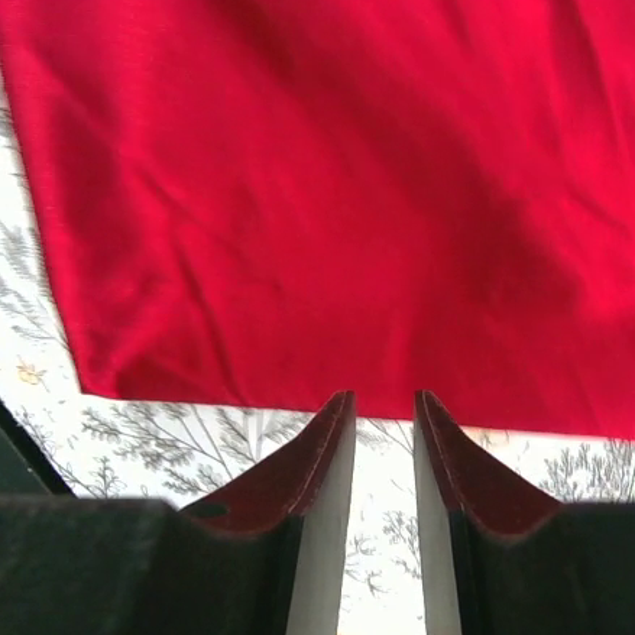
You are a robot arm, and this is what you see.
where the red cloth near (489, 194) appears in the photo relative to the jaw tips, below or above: above
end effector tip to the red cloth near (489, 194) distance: 0.08 metres
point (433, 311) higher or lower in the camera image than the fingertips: higher
